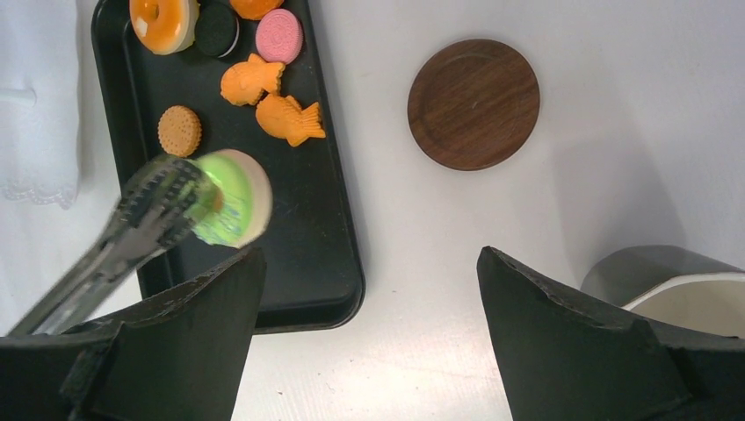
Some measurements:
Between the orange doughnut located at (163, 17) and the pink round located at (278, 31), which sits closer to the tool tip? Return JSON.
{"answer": "pink round"}
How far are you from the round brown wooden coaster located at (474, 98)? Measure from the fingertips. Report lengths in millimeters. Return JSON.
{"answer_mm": 158}
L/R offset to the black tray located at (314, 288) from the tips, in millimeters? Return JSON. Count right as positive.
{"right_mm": -51}
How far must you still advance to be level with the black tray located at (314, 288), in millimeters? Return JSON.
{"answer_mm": 70}
